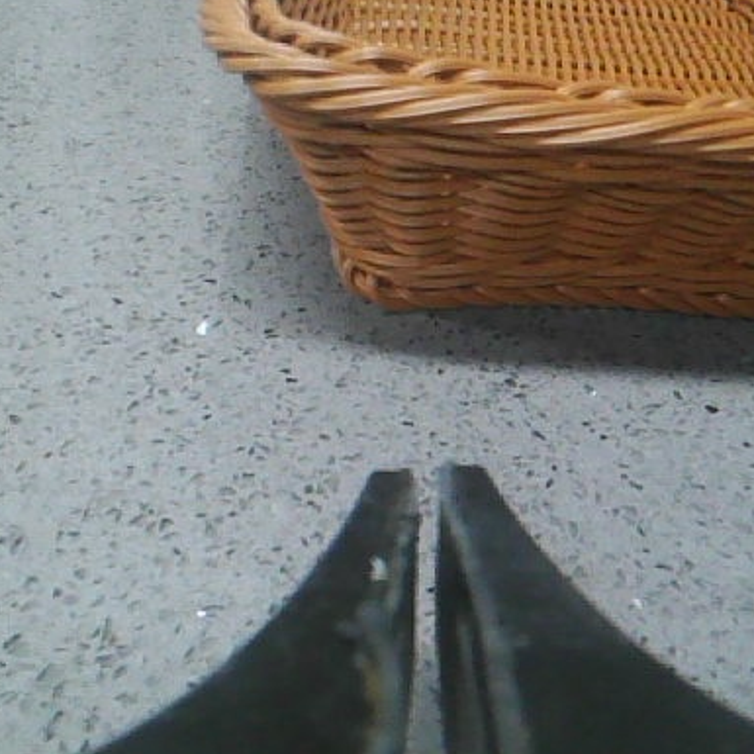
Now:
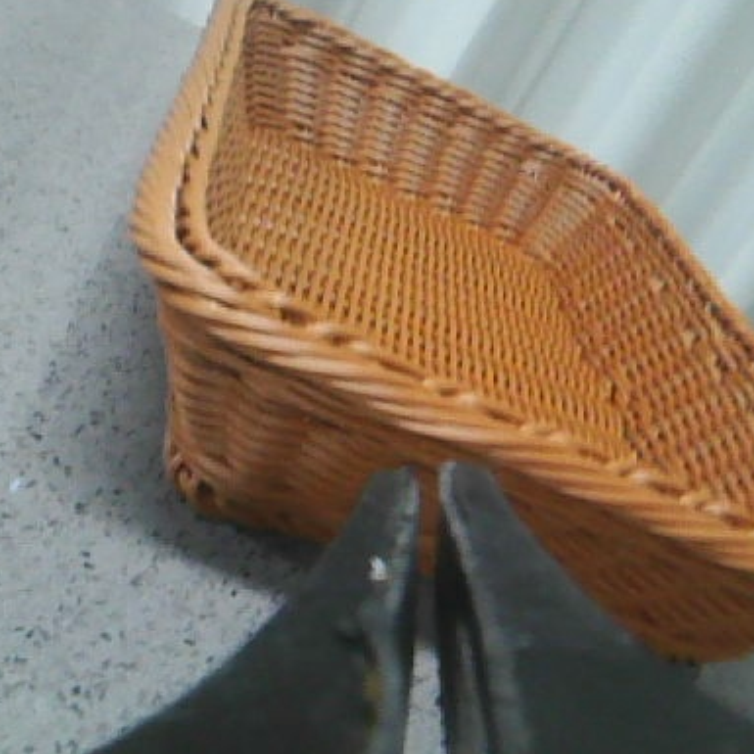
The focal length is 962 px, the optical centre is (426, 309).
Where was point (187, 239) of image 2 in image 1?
[259, 25]
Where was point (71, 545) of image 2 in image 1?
[269, 366]
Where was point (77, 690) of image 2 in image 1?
[309, 488]
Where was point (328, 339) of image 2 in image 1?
[435, 76]
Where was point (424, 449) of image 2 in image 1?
[580, 167]
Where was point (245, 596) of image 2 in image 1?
[453, 371]
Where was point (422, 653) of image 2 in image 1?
[653, 383]
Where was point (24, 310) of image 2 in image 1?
[168, 174]
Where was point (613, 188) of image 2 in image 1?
out of view
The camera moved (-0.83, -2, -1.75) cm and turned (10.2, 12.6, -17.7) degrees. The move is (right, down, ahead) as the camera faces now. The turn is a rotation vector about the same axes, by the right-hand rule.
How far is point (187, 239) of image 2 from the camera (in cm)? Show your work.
In image 1: (259, 25)
Lens distortion: small
Corrected for the turn = (259, 25) rotated by (-10.2, -12.6, 17.7) degrees = (116, 122)
Parallax in y = 122 - 239 = -117 px
Pixels from centre = 122 - 309 = -187 px
Depth = (focal length * move down - pixels from centre * move ahead) / parallax = (962 * (-2) - (-187) * (-1.75)) / (-117) = (-1924 - 327.25) / (-117) = -2251.25 / (-117) = 19.2 cm
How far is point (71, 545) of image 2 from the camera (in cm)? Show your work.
In image 1: (269, 366)
Lens distortion: small
Corrected for the turn = (269, 366) rotated by (-10.2, -12.6, 17.7) degrees = (-3, 459)
Parallax in y = 459 - 545 = -86 px
Pixels from centre = 459 - 309 = 150 px
Depth = (focal length * move down - pixels from centre * move ahead) / parallax = (962 * (-2) - 150 * (-1.75)) / (-86) = (-1924 - (-262.5)) / (-86) = -1661.5 / (-86) = 19.3 cm
